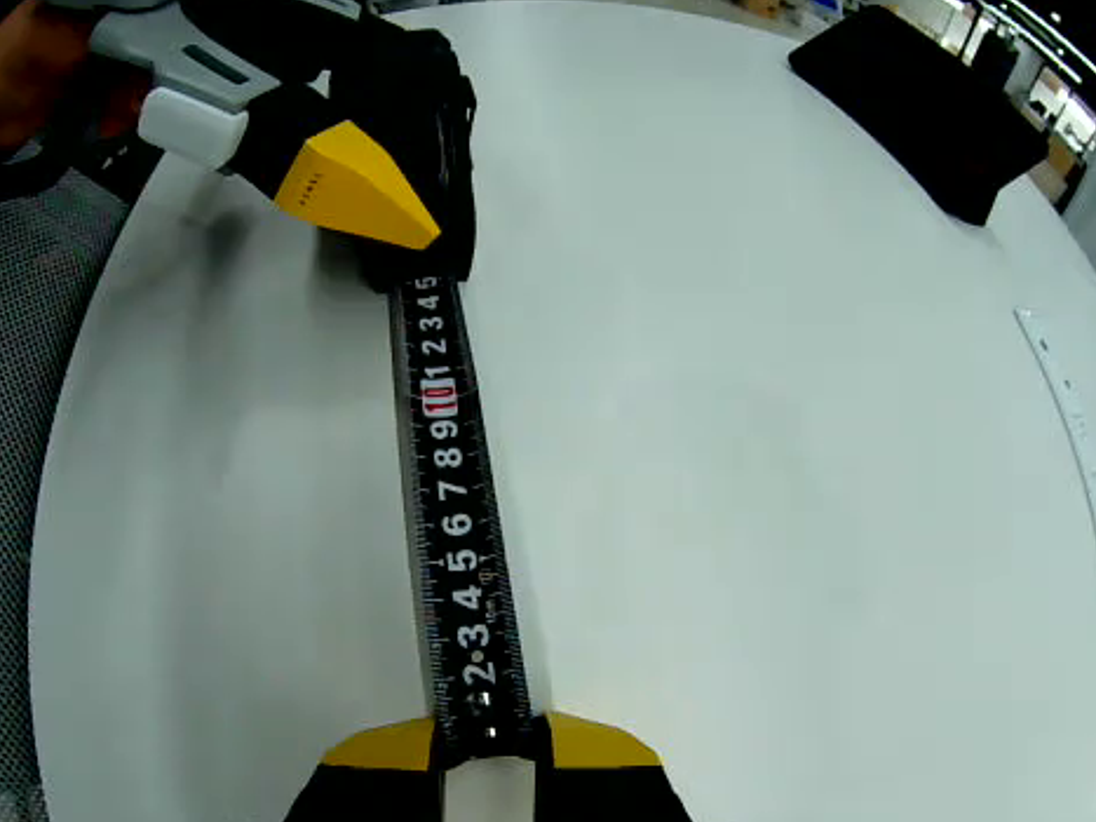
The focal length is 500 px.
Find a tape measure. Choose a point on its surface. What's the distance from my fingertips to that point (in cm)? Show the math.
Where the fingertips would meet: pixel (506, 694), depth ~ 12.5 cm
Tape measure: pixel (463, 583), depth ~ 12.0 cm
Ahead = object depth - fingertip depth = 12.0 - 12.5 = -0.5 cm
Right of the fingertips ~ -1.1 cm
Down from the fingertips ~ -3.3 cm
Total distance = sqrt(ahead**2 + right**2 + down**2) = sqrt((-0.5)**2 + (-1.1)**2 + (-3.3)**2) = 3.5 cm
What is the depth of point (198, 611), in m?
0.14
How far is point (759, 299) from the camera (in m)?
0.17
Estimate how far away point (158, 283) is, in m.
0.20
